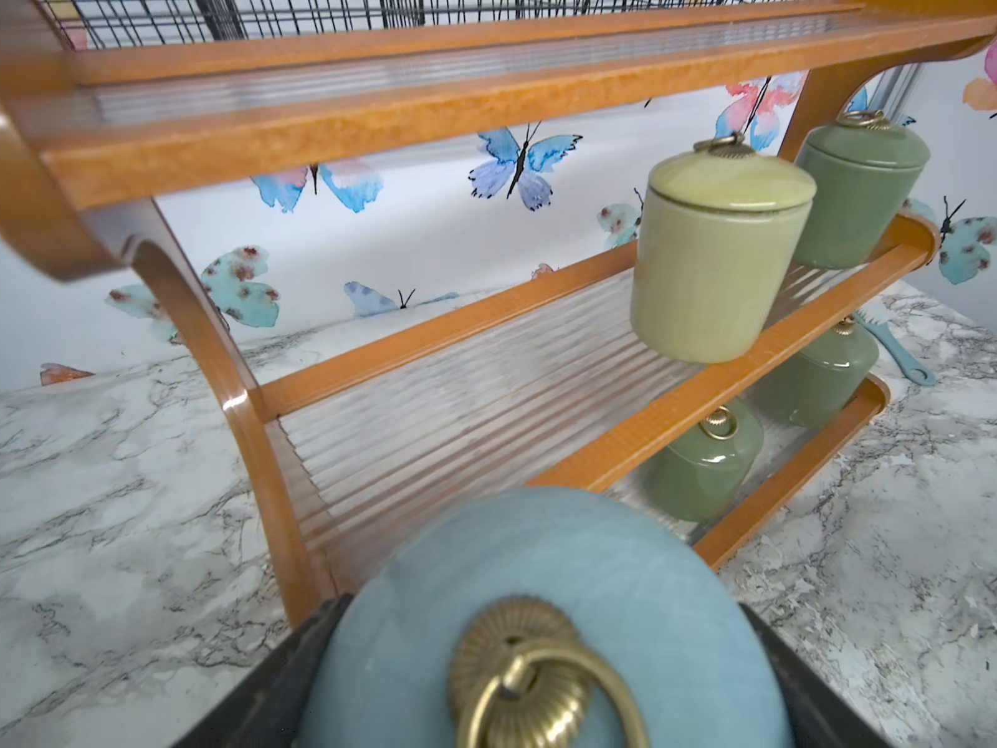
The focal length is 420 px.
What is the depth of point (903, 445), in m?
0.408
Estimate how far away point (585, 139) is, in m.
0.489
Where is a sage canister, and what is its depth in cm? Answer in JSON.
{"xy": [729, 198], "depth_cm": 18.8}
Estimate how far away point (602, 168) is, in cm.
52.2
